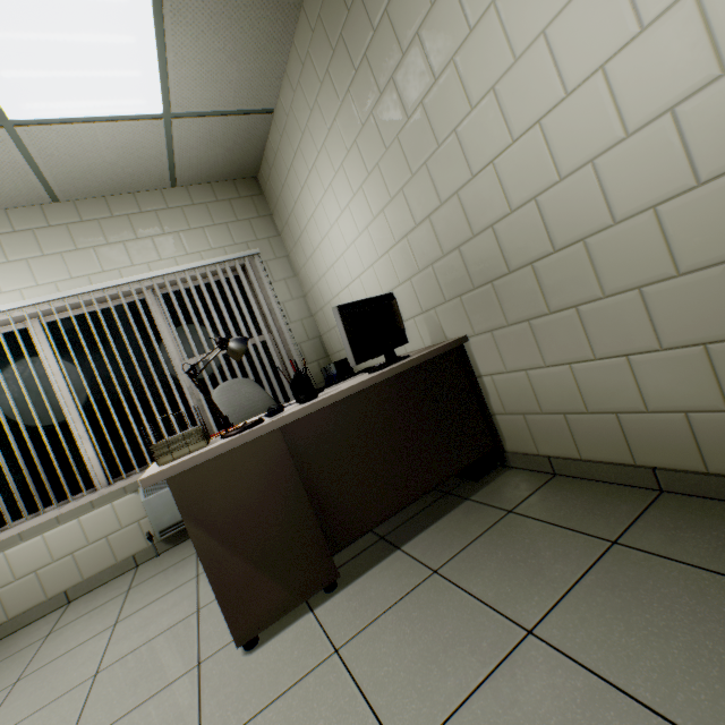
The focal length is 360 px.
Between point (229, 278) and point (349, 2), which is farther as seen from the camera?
point (229, 278)

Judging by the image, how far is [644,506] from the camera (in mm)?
1475

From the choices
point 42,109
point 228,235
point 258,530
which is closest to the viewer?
point 258,530

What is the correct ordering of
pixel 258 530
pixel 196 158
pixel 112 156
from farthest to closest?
1. pixel 196 158
2. pixel 112 156
3. pixel 258 530

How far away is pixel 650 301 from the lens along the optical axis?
4.37 feet

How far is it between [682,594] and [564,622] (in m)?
0.34

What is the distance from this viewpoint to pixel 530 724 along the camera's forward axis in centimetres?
90

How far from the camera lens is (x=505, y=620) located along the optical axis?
3.98 feet

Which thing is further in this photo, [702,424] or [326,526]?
[326,526]

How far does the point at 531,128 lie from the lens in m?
1.47

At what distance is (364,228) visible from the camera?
2.71m

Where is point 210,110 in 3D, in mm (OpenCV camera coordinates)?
(-1239, -2049, 2947)

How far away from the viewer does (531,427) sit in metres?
2.02

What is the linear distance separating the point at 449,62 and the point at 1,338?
12.2ft

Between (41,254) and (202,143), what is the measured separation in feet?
5.67

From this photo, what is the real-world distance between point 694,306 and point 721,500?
2.43ft

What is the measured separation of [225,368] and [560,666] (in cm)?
329

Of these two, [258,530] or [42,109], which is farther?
[42,109]

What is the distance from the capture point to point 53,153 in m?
2.77

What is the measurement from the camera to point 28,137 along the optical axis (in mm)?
2562

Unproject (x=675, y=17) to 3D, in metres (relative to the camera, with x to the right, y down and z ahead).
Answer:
(0.90, -0.99, 1.04)

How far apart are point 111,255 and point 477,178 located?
337 cm

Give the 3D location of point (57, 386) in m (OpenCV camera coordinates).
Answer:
(-2.53, 0.20, 3.01)
